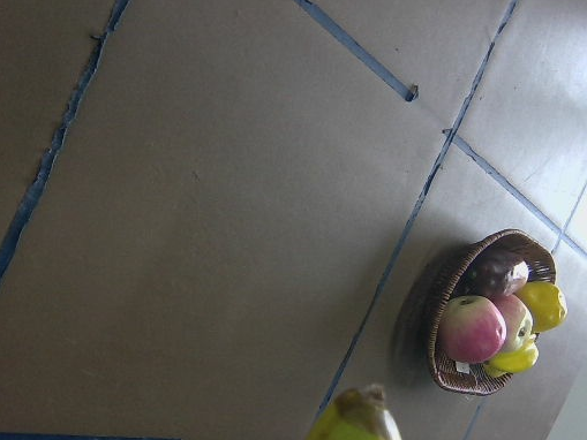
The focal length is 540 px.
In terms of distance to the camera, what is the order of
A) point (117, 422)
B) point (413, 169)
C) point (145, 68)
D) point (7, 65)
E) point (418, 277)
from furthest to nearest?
point (418, 277)
point (413, 169)
point (117, 422)
point (145, 68)
point (7, 65)

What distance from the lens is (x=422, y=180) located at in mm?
606

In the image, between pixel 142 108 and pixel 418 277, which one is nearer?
pixel 142 108

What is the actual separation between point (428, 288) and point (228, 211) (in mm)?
333

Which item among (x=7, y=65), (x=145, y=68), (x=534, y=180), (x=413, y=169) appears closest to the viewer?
(x=7, y=65)

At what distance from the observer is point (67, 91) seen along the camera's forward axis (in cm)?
33.6

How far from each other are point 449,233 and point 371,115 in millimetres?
222

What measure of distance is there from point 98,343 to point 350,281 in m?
0.273

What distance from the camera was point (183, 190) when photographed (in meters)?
0.412

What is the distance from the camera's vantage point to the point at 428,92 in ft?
1.862

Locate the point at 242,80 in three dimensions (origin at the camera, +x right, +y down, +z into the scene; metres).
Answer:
(-0.040, -0.109, 0.418)

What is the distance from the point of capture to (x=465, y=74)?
0.599 m

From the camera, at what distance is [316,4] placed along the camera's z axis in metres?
0.443

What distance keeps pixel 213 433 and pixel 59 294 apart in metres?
0.224

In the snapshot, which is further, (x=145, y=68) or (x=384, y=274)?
(x=384, y=274)

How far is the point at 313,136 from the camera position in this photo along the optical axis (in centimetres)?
48.2

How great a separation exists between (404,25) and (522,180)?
1.130ft

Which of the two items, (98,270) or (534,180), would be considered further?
(534,180)

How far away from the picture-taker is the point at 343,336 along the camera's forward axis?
59.6 centimetres

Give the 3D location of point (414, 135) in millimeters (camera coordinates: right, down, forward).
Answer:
(128, -90, 574)

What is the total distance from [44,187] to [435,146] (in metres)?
0.415

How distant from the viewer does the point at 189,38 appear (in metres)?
0.380

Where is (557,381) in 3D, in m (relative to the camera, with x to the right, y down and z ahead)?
(0.529, 0.325, 1.091)
